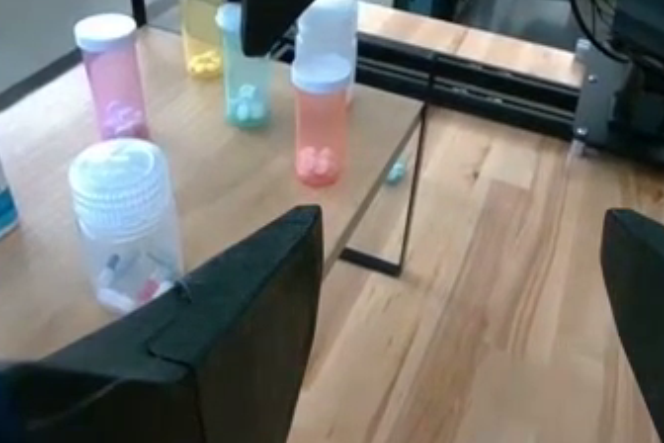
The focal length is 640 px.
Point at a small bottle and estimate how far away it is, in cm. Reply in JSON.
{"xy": [107, 30], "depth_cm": 29.4}
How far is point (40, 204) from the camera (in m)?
0.282
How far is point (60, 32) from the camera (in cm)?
227.6
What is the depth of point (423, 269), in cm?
47.1
